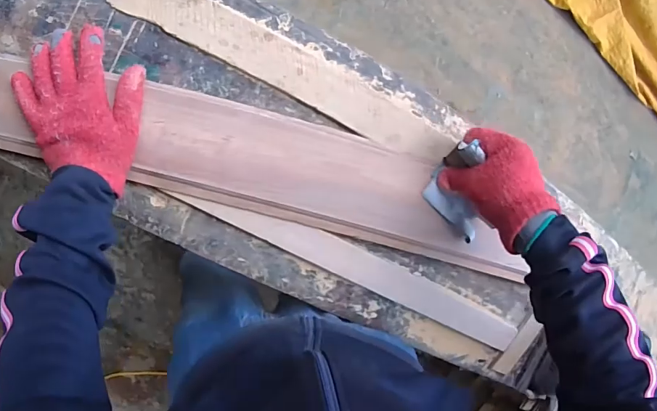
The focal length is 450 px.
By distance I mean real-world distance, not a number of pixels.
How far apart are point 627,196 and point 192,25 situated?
5.587 ft

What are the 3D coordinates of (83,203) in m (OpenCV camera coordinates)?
(-0.207, -0.004, 0.339)

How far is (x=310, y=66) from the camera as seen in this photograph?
1.399 ft

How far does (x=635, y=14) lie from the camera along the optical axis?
1.129m

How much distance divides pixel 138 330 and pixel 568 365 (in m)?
1.182

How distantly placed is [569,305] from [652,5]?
1397 millimetres

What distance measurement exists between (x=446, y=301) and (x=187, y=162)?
345mm

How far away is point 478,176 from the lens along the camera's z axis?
403 millimetres

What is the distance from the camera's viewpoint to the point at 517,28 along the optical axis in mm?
1195

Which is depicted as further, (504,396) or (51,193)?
(504,396)

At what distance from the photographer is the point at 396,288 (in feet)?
1.689

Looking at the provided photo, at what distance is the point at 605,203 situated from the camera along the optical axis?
1.439m

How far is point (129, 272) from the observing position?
1177 millimetres

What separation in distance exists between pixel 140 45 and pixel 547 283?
1.450ft

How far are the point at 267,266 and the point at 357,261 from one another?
0.328ft

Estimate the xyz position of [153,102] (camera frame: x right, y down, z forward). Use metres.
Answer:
(-0.163, -0.100, 0.392)

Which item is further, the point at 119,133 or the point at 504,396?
the point at 504,396

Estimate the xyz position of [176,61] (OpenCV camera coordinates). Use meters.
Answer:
(-0.147, -0.144, 0.408)

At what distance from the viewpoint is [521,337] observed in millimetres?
568

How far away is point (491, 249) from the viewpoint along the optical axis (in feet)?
1.683
